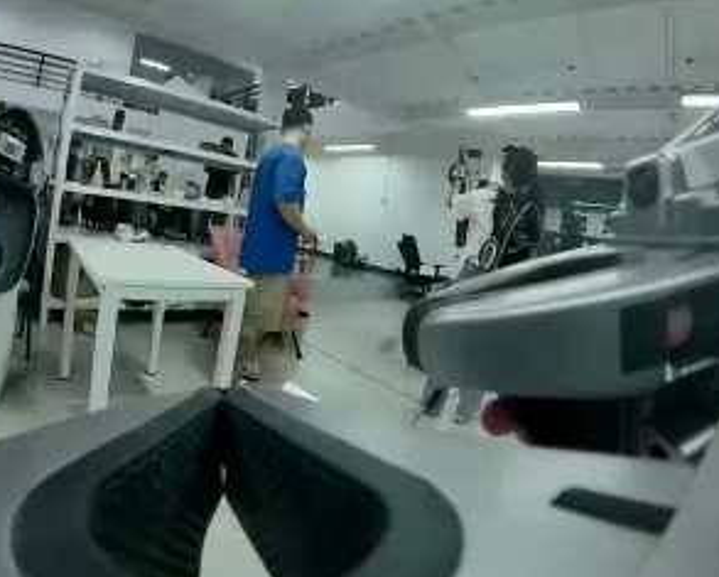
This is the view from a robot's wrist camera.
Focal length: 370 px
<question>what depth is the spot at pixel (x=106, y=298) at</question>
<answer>38.2 in</answer>
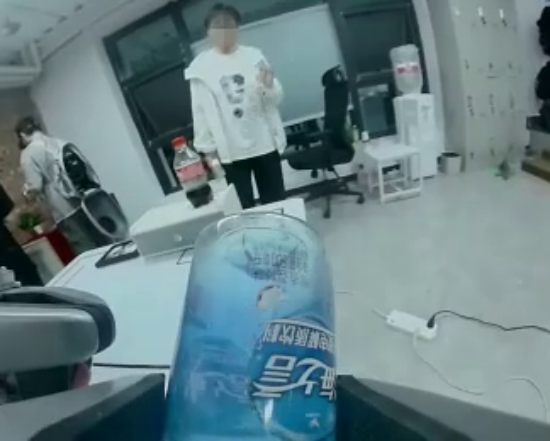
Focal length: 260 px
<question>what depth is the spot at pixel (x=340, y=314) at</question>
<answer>49.1 in</answer>
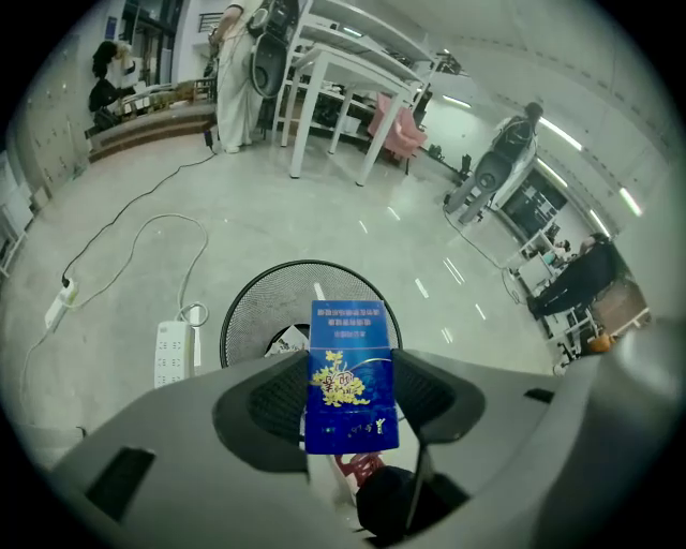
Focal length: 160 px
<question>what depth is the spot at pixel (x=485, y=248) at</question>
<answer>58.8 in</answer>
